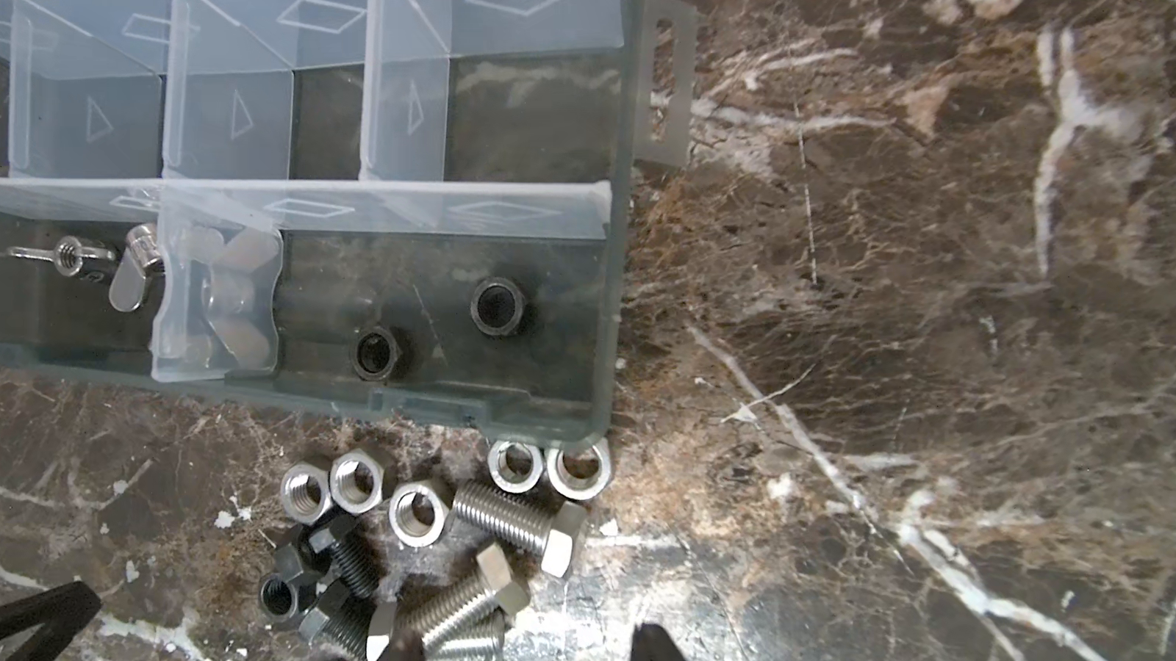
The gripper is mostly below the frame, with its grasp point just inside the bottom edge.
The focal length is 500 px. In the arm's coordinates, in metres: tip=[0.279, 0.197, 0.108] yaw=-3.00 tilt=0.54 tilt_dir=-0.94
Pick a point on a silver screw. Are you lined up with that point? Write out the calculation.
Silver screw: pixel (547, 533)
Going straight down, the gripper lands at: (589, 526)
Gap right in the picture ≈ -0.013 m
Gap up in the picture ≈ -0.002 m
Picture right, in the arm's axes = (cos(yaw), sin(yaw)) = (cos(-3.00), sin(-3.00)) = (-0.990, -0.141)
Picture up, in the arm's axes = (-sin(yaw), cos(yaw)) = (0.141, -0.990)
Move = gap right · picture right + gap up · picture up = -0.013 · (-0.990, -0.141) + (-0.002) · (0.141, -0.990) = (0.013, 0.004) m
New position = tip + move = (0.279, 0.197) + (0.013, 0.004) = (0.292, 0.201) m
Length of the move = √(0.013² + 0.004²) = 0.014 m
Lined up (within 0.02 m)? 0.014 < 0.02, so yes
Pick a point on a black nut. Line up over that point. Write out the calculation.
Black nut: pixel (302, 567)
Going straight down, the gripper lands at: (589, 526)
Gap right in the picture ≈ -0.113 m
Gap up in the picture ≈ -0.021 m
Picture right, in the arm's axes = (cos(yaw), sin(yaw)) = (cos(-3.00), sin(-3.00)) = (-0.990, -0.141)
Picture up, in the arm's axes = (-sin(yaw), cos(yaw)) = (0.141, -0.990)
Move = gap right · picture right + gap up · picture up = -0.113 · (-0.990, -0.141) + (-0.021) · (0.141, -0.990) = (0.109, 0.037) m
New position = tip + move = (0.279, 0.197) + (0.109, 0.037) = (0.388, 0.234) m
Length of the move = √(0.109² + 0.037²) = 0.115 m
Already lined up (within 0.02 m)? 0.115 ≥ 0.02, so no
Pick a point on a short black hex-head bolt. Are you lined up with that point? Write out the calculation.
Short black hex-head bolt: pixel (336, 539)
Going straight down, the gripper lands at: (589, 526)
Gap right in the picture ≈ -0.100 m
Gap up in the picture ≈ -0.011 m
Picture right, in the arm's axes = (cos(yaw), sin(yaw)) = (cos(-3.00), sin(-3.00)) = (-0.990, -0.141)
Picture up, in the arm's axes = (-sin(yaw), cos(yaw)) = (0.141, -0.990)
Move = gap right · picture right + gap up · picture up = -0.100 · (-0.990, -0.141) + (-0.011) · (0.141, -0.990) = (0.097, 0.025) m
New position = tip + move = (0.279, 0.197) + (0.097, 0.025) = (0.376, 0.222) m
Length of the move = √(0.097² + 0.025²) = 0.100 m
Lined up (within 0.02 m)? 0.100 ≥ 0.02, so no
